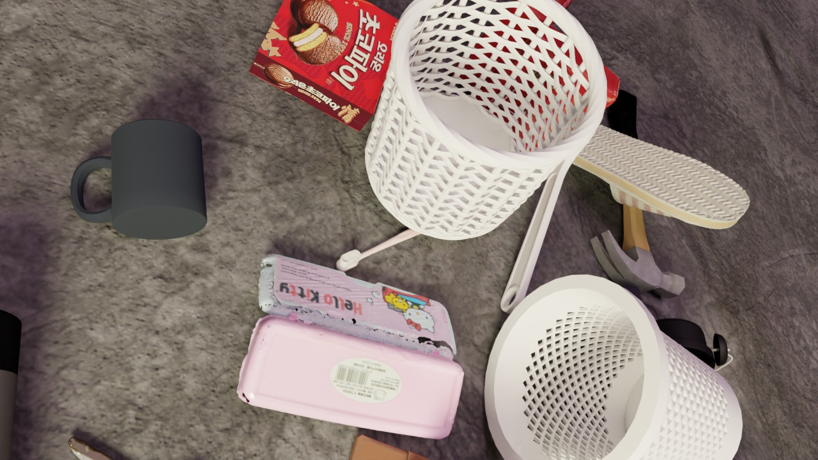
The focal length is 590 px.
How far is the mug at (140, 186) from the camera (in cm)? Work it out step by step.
Edge pixels: (71, 179), (204, 179)
Real span across the view ≈ 11.0 cm
Span in pixels = 204 - 71 = 133 px
Depth = focal length · real span / span in pixels = 590 · 11.0 / 133 = 48.8 cm
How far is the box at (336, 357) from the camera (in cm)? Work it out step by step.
Edge pixels: (251, 332), (463, 375)
Real span across the view ≈ 19.4 cm
Span in pixels = √((463 - 251)² + (375 - 332)²) = 216 px
Depth = focal length · real span / span in pixels = 590 · 19.4 / 216 = 53.0 cm
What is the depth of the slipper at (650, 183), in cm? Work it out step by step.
Edge pixels: (579, 153), (744, 213)
Real span across the view ≈ 23.3 cm
Span in pixels = √((744 - 579)² + (213 - 153)²) = 176 px
Depth = focal length · real span / span in pixels = 590 · 23.3 / 176 = 78.1 cm
